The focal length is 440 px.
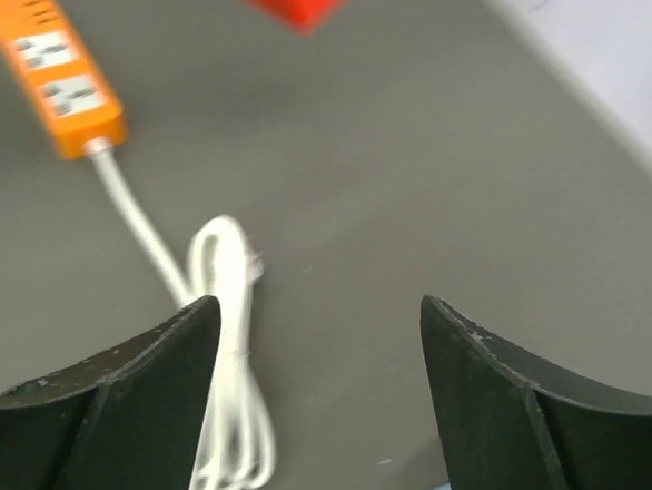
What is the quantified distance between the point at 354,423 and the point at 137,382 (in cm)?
24.5

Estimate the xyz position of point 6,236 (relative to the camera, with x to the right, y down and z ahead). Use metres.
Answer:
(-0.219, -0.006, 0.297)

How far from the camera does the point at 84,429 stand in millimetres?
66

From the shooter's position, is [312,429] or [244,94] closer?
[312,429]

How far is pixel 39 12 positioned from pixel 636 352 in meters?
0.598

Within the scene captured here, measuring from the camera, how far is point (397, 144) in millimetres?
437

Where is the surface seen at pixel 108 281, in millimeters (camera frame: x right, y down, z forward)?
(-151, 25, 302)

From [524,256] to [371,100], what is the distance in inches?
8.67

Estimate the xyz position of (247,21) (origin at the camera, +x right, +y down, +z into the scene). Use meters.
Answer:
(-0.083, -0.236, 0.459)

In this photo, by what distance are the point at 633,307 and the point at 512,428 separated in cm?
44.1

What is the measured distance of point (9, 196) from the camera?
0.310 meters

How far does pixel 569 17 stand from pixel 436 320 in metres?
0.590

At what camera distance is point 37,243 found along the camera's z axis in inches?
11.84

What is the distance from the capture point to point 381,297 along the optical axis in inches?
13.91

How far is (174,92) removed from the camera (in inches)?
15.38

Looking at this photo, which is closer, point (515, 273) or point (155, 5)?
point (515, 273)

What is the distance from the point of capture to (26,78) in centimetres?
32.2

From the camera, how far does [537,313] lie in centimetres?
38.8

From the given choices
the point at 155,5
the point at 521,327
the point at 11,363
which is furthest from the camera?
the point at 155,5

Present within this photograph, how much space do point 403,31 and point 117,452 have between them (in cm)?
55.4

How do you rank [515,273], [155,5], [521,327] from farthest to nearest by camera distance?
1. [155,5]
2. [515,273]
3. [521,327]

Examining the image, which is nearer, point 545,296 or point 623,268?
point 545,296

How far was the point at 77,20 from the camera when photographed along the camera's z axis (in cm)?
39.9
